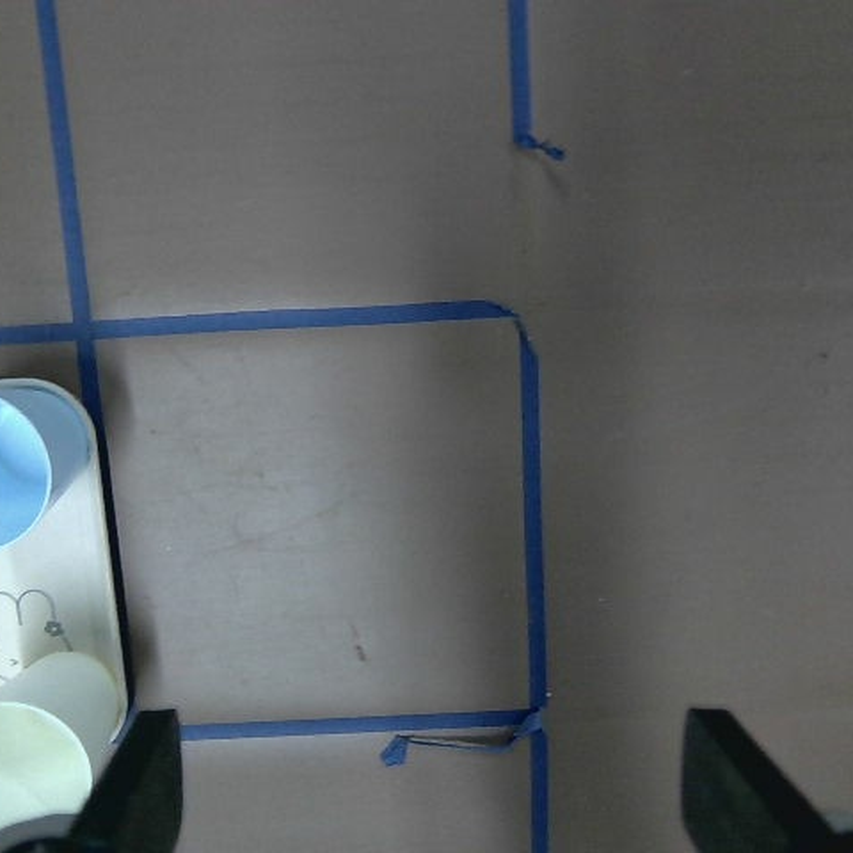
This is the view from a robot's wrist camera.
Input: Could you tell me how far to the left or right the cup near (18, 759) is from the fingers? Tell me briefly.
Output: My estimate is 21.3 centimetres left.
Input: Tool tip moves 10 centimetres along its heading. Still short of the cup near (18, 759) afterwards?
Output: Yes
